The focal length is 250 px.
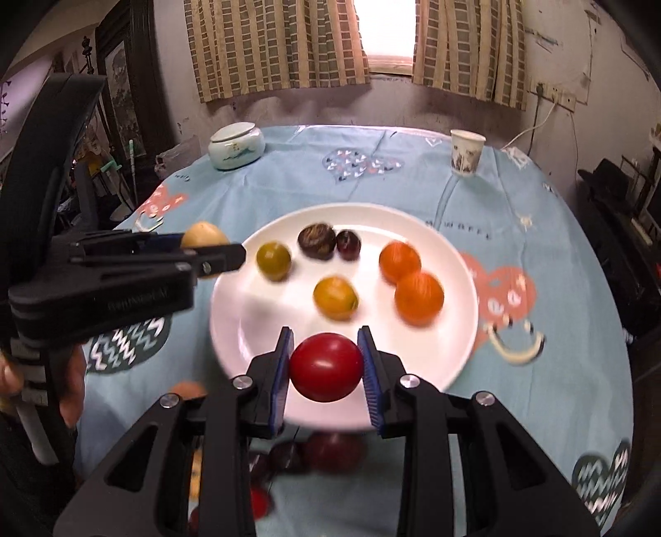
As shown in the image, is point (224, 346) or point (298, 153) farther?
point (298, 153)

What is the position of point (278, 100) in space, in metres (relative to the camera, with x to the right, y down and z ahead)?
(-0.237, -0.832, 1.029)

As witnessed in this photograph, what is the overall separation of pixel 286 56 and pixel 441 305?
3.633 feet

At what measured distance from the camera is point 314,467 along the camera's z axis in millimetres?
136

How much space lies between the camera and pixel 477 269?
264mm

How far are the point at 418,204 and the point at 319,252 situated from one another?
0.618 ft

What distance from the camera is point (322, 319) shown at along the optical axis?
241mm

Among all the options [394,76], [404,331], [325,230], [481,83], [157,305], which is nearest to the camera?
[157,305]

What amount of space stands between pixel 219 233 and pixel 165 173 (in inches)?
51.61

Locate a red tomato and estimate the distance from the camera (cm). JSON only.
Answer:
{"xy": [325, 367], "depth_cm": 9.3}

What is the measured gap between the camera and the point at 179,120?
4.027 feet

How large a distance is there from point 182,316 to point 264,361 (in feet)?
0.726

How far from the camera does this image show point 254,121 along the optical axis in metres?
1.144

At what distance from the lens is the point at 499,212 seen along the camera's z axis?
330mm

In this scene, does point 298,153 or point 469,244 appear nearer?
point 469,244

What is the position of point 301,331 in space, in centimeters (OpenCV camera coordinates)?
(-2.4, 5.7, 23.3)

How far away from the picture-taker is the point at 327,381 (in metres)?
0.091

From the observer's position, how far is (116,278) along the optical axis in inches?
2.58
